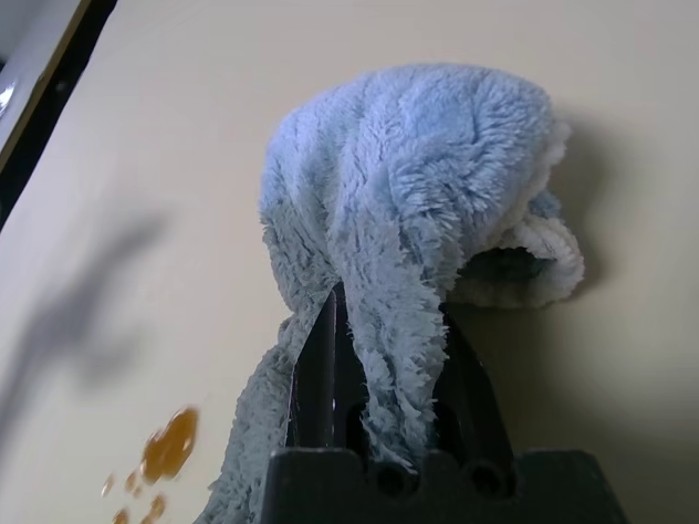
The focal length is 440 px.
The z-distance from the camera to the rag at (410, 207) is 0.09 m.
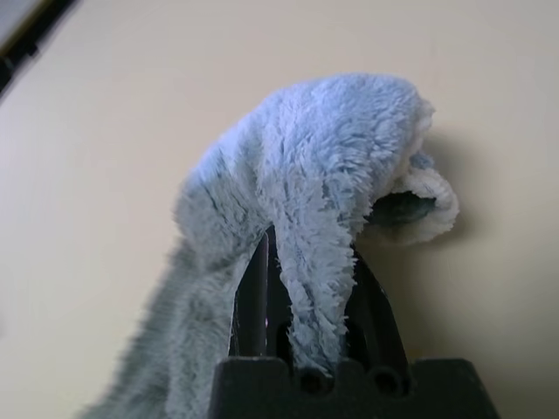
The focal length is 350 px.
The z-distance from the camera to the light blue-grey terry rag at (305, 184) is 0.09 m.
